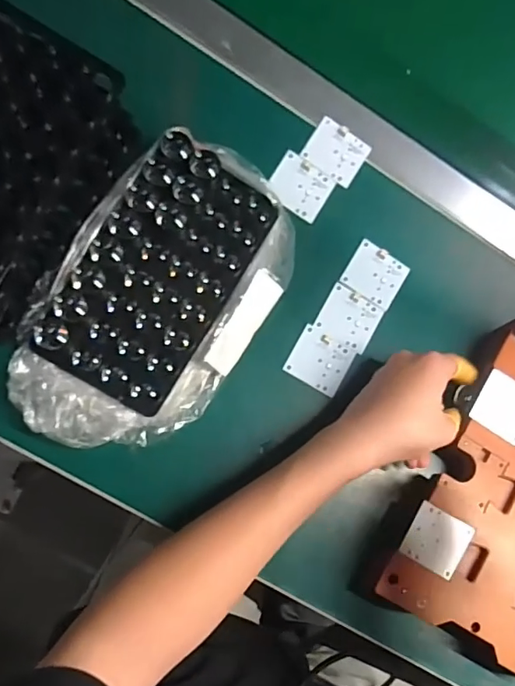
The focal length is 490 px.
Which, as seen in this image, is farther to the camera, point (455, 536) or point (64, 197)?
point (64, 197)

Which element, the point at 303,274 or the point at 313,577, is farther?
the point at 303,274

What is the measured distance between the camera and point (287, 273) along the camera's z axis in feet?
1.34

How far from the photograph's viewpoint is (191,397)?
38.3 centimetres

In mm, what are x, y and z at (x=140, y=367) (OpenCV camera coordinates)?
(-85, 22, 376)

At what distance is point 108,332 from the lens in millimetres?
378

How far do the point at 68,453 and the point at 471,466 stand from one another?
1.004 feet

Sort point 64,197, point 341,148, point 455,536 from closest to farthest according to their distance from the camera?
1. point 455,536
2. point 64,197
3. point 341,148

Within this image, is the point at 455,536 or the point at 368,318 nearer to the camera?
the point at 455,536

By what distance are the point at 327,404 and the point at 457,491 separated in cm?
12.3

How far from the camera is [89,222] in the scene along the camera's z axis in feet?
1.28

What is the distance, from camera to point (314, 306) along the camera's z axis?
1.374 feet

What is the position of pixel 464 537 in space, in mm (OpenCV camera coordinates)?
(159, 149, 346)

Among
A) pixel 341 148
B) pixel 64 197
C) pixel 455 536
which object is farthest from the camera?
pixel 341 148

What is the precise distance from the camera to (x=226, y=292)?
1.307ft

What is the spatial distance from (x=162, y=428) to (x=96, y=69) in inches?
9.47

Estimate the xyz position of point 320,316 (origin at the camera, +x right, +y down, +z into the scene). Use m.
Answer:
(0.053, -0.018, 0.417)

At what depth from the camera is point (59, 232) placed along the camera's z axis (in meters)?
0.41

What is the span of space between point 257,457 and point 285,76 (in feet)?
1.07

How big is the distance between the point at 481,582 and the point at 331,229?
12.15 inches

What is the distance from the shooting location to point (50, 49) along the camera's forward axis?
38.1cm

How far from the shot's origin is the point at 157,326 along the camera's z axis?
38.5 centimetres

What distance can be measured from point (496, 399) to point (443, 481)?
7.9 centimetres
